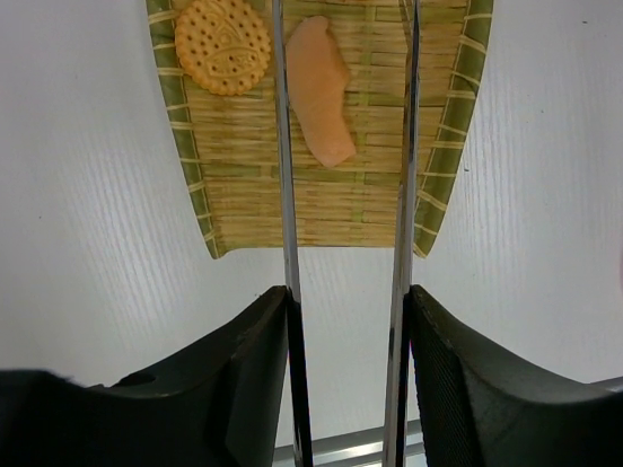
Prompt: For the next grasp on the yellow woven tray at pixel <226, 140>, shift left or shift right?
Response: That's left.

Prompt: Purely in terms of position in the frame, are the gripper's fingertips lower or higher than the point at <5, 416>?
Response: The gripper's fingertips are higher in the frame.

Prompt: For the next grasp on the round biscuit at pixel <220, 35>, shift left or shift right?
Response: That's left.

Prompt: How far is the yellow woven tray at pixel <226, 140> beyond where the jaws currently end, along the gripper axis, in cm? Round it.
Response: Close to 11 centimetres.

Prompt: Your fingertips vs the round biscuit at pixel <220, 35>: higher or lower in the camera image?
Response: In the camera image, the fingertips appear lower than the round biscuit at pixel <220, 35>.

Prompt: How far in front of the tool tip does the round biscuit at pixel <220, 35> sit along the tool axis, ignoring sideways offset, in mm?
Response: About 134 millimetres along the axis.

